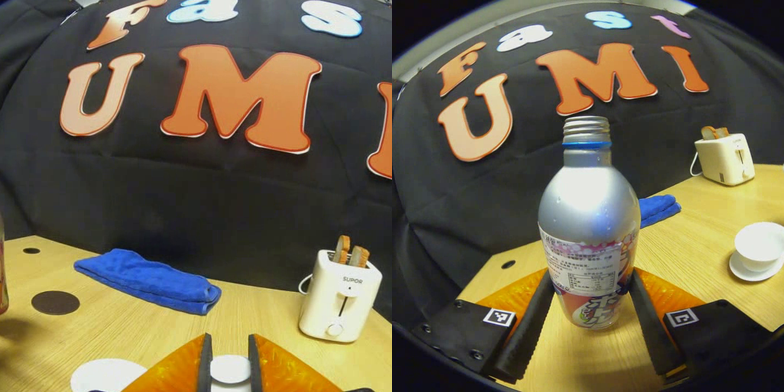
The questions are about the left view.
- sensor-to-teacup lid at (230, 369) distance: 93 mm
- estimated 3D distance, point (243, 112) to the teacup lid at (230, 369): 576 mm
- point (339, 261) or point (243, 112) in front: point (339, 261)
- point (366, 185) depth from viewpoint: 475 mm
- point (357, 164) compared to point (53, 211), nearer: point (357, 164)
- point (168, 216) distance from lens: 643 mm
